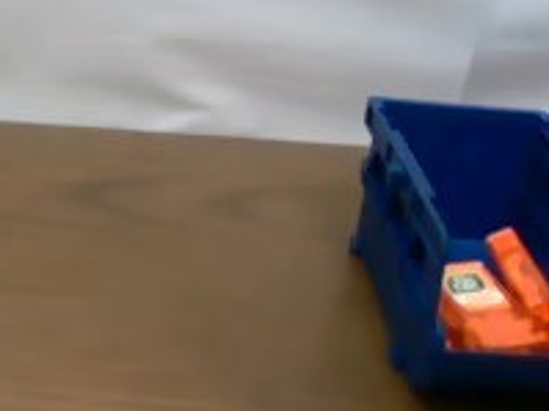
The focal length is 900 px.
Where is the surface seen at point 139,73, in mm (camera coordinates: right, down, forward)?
(-92, -88, 603)

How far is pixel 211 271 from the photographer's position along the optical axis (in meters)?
0.474

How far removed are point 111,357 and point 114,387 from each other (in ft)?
0.074

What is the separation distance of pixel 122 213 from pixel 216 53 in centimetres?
14.3

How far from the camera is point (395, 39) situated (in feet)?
1.995

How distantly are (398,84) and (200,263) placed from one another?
0.719 ft

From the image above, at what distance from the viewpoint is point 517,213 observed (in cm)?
51.5

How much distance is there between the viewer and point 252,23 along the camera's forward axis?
0.593 m

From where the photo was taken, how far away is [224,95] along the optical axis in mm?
616

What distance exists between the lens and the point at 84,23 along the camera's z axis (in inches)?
22.99

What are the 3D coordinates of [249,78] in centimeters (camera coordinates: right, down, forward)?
(-1.9, -8.4, 61.2)

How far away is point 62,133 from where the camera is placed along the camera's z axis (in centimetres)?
60.2

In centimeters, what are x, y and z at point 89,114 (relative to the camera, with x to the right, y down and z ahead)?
(-12.9, -6.3, 61.4)

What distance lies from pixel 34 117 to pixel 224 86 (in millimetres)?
133

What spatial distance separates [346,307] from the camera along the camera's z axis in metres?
0.460

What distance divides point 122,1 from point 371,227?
0.229 m

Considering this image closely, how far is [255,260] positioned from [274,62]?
0.172 metres

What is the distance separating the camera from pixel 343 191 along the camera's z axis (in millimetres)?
581
